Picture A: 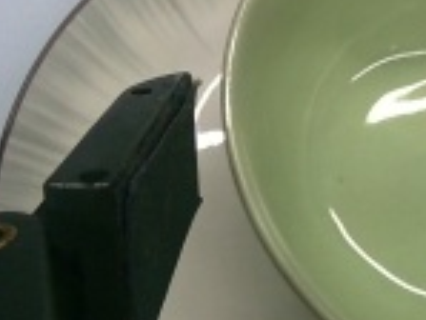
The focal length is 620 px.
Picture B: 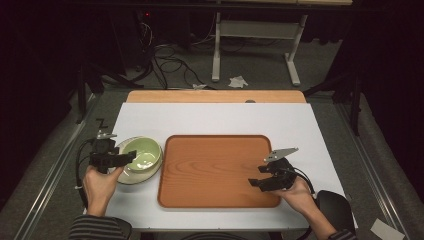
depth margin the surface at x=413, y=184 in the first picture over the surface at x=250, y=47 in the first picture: 5 cm
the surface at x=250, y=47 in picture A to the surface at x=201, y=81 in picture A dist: 6 cm
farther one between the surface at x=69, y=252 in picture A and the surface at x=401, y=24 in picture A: the surface at x=401, y=24 in picture A
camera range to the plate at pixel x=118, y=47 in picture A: 18 cm
